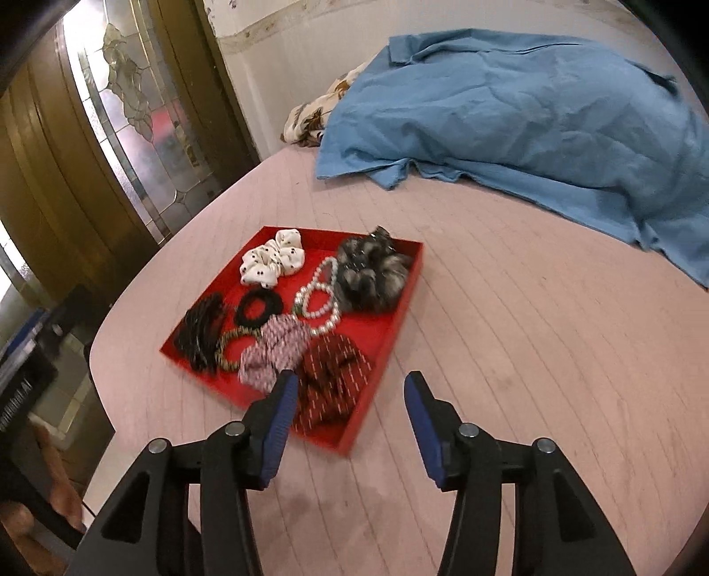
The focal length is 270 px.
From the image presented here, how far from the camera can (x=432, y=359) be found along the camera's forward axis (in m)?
0.24

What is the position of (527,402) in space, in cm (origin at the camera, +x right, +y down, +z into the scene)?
(15.7, 8.4, 19.4)

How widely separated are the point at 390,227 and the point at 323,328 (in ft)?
0.65

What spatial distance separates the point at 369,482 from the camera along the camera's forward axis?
0.591ft

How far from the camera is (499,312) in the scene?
25.9cm

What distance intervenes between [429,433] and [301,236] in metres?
0.33

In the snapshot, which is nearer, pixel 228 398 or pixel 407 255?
pixel 228 398

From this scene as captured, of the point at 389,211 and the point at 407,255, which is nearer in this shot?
the point at 407,255

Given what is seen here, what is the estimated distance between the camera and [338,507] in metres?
0.17

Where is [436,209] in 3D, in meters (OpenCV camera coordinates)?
(0.137, -0.155, 0.399)

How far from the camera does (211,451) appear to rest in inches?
2.49

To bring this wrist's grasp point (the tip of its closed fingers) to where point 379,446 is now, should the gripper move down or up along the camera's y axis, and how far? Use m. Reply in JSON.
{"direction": "down", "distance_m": 0.076}

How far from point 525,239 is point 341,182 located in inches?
14.21

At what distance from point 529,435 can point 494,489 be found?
0.18 metres

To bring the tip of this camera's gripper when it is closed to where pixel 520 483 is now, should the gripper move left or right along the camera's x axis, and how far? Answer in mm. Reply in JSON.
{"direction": "right", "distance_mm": 51}

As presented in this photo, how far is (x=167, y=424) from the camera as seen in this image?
0.24 meters

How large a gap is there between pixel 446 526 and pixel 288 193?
1.937 ft

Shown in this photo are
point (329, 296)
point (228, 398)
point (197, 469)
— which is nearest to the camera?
point (197, 469)

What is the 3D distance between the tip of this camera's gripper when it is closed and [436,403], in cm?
4.9

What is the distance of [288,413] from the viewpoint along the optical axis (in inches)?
3.96

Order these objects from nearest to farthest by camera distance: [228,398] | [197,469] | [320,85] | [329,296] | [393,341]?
[197,469], [228,398], [393,341], [329,296], [320,85]

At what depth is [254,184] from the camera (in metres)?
0.61

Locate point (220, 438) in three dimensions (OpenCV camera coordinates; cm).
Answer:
(-3.9, 4.0, 6.8)

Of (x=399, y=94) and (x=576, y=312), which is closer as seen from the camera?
(x=576, y=312)

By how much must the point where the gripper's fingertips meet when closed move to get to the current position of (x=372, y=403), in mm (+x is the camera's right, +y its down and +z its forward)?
(19, 47, 95)

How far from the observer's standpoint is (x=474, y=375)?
0.732ft

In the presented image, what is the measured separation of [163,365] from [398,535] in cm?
32.7
